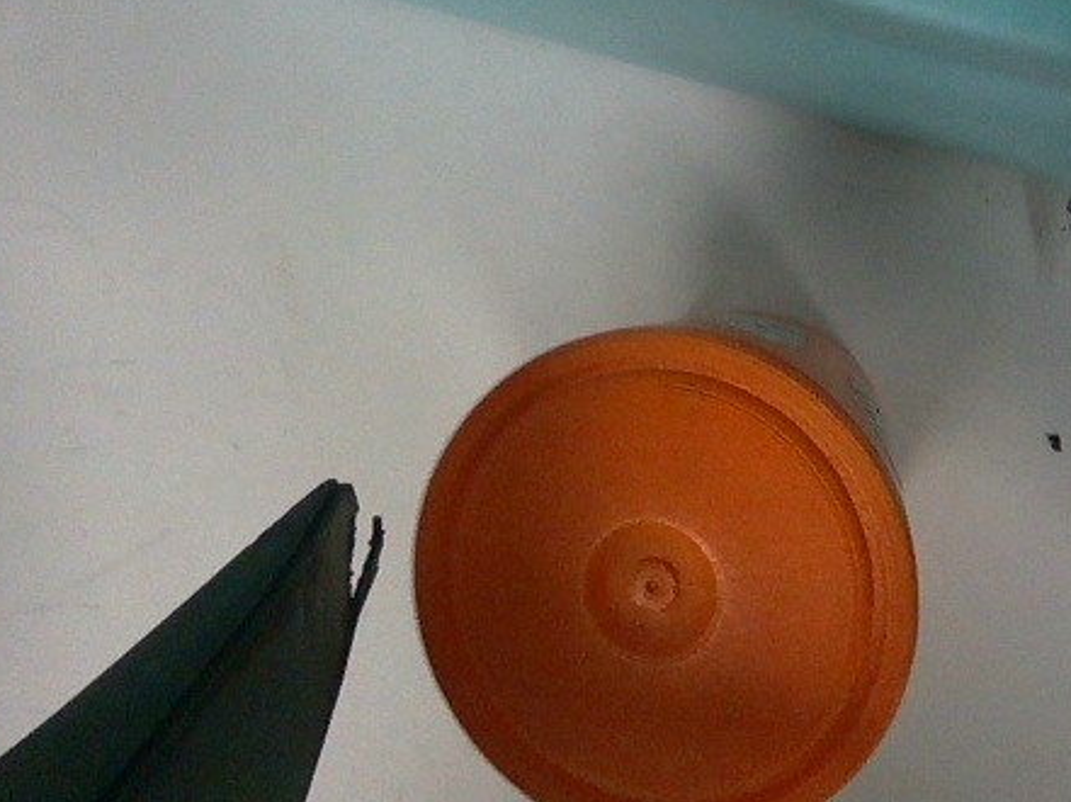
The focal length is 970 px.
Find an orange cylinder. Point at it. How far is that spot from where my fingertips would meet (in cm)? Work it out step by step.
Where the fingertips would meet: at (706, 489), depth ≈ 10.0 cm
Orange cylinder: at (664, 557), depth ≈ 8.6 cm
Forward = object depth - fingertip depth = 8.6 - 10.0 = -1.4 cm
Right of the fingertips ≈ -0.5 cm
Down from the fingertips ≈ 0.3 cm
Total distance = √(forward² + right² + down²) = √((-1.4)² + (-0.5)² + 0.3²) = 1.5 cm
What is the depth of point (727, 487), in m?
0.085
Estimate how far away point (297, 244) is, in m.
0.181
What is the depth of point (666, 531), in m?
0.086
